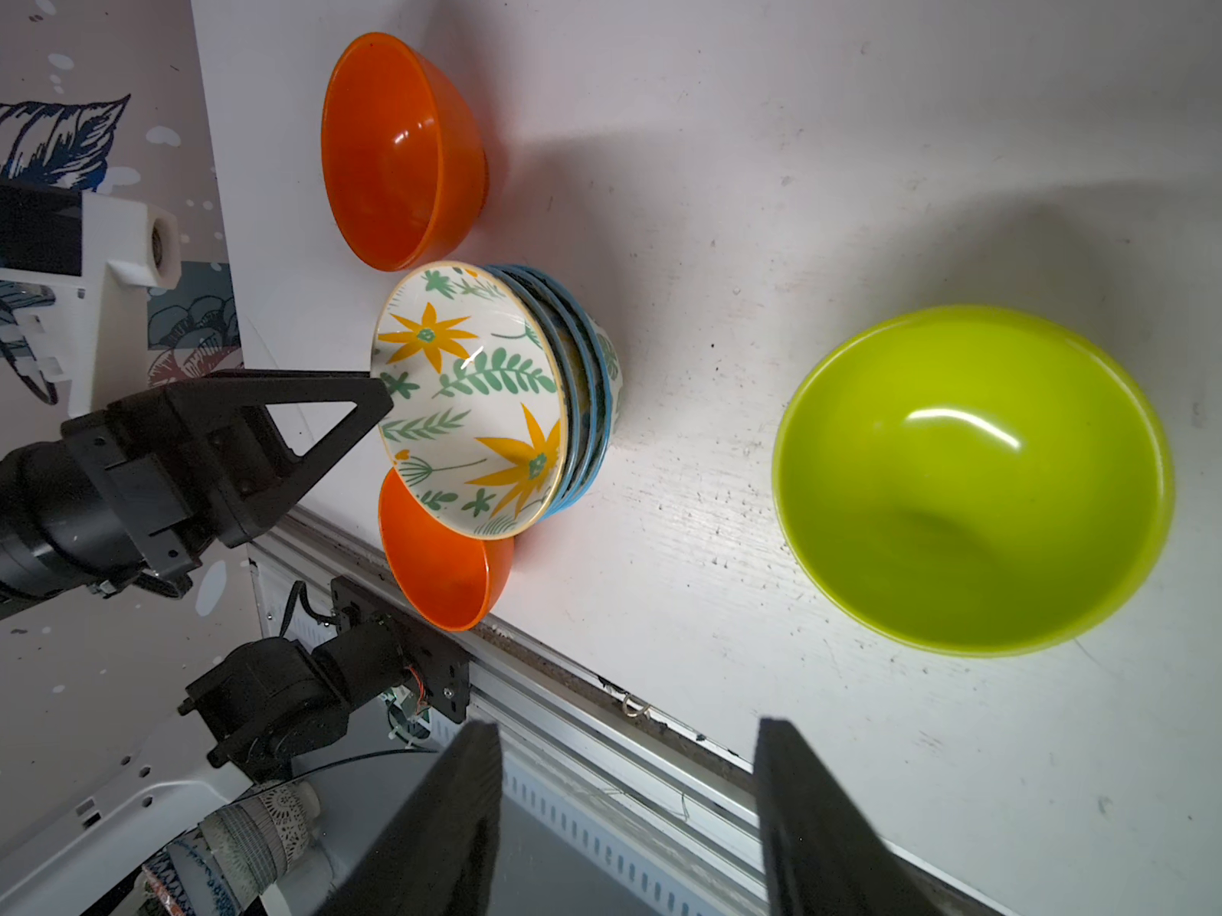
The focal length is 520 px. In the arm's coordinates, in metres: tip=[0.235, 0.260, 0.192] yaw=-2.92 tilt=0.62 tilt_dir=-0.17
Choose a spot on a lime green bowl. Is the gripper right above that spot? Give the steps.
Lime green bowl: pixel (973, 483)
Where the gripper would land: (815, 519)
Error right in the image ≈ 0.051 m
Error up in the image ≈ 0.014 m
Image right, in the arm's axes = (cos(yaw), sin(yaw)) = (cos(-2.92), sin(-2.92)) = (-0.976, -0.220)
Image up, in the arm's axes = (-sin(yaw), cos(yaw)) = (0.220, -0.976)
Move = error right × image right + error up × image up = 0.051 × (-0.976, -0.220) + 0.014 × (0.220, -0.976) = (-0.047, -0.025) m
Target = tip + move = (0.235, 0.260) + (-0.047, -0.025) = (0.188, 0.235) m
Length of the move = √((-0.047)² + (-0.025)²) = 0.053 m
Lined up (within 0.02 m)? 0.053 ≥ 0.02, so no
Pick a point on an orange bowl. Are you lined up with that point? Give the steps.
Orange bowl: pixel (401, 135)
Where the gripper would land: (815, 519)
Error right in the image ≈ -0.263 m
Error up in the image ≈ 0.172 m
Image right, in the arm's axes = (cos(yaw), sin(yaw)) = (cos(-2.92), sin(-2.92)) = (-0.976, -0.220)
Image up, in the arm's axes = (-sin(yaw), cos(yaw)) = (0.220, -0.976)
Move = error right × image right + error up × image up = -0.263 × (-0.976, -0.220) + 0.172 × (0.220, -0.976) = (0.295, -0.110) m
Target = tip + move = (0.235, 0.260) + (0.295, -0.110) = (0.530, 0.150) m
Length of the move = √(0.295² + (-0.110)²) = 0.315 m
Lined up (within 0.02 m)? 0.315 ≥ 0.02, so no
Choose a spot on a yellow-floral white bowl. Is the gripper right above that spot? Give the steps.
Yellow-floral white bowl: pixel (473, 429)
Where the gripper would land: (815, 519)
Error right in the image ≈ -0.177 m
Error up in the image ≈ 0.016 m
Image right, in the arm's axes = (cos(yaw), sin(yaw)) = (cos(-2.92), sin(-2.92)) = (-0.976, -0.220)
Image up, in the arm's axes = (-sin(yaw), cos(yaw)) = (0.220, -0.976)
Move = error right × image right + error up × image up = -0.177 × (-0.976, -0.220) + 0.016 × (0.220, -0.976) = (0.176, 0.023) m
Target = tip + move = (0.235, 0.260) + (0.176, 0.023) = (0.411, 0.283) m
Length of the move = √(0.176² + 0.023²) = 0.177 m
Lined up (within 0.02 m)? 0.177 ≥ 0.02, so no
